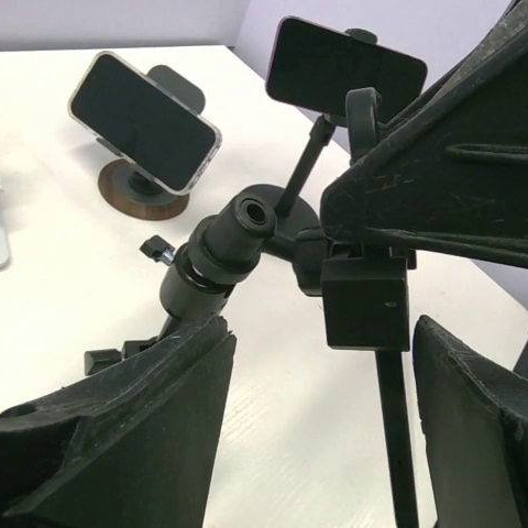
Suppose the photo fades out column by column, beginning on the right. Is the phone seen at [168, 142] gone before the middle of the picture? no
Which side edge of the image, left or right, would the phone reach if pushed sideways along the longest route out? right
